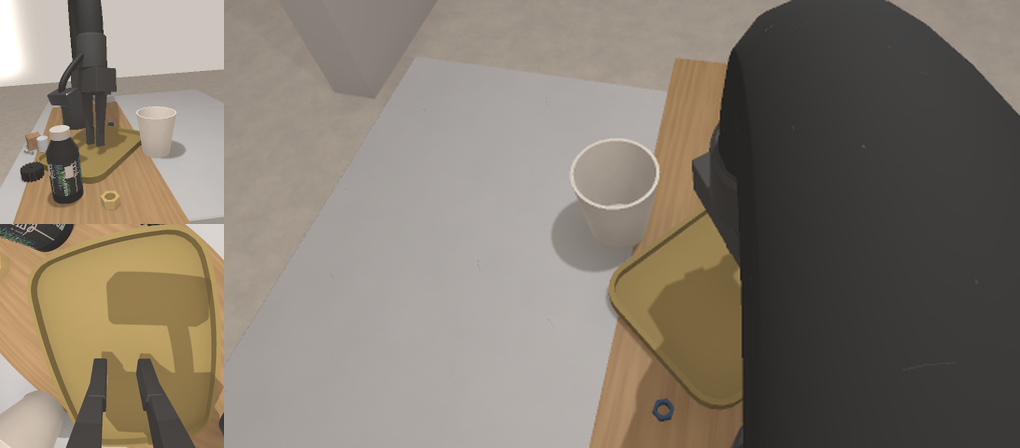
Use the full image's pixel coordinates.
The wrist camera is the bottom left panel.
- For this image, determine the depth of the cup near [26, 426].
- 10.3 cm
- does the tray near [130, 321] sit further than 7.7 cm away from the lens
- Yes
- Distance of the cup near [26, 426] relative to the tray near [130, 321]?
- 13.5 cm
- Find the depth of the nut near [1, 268].
- 11.6 cm
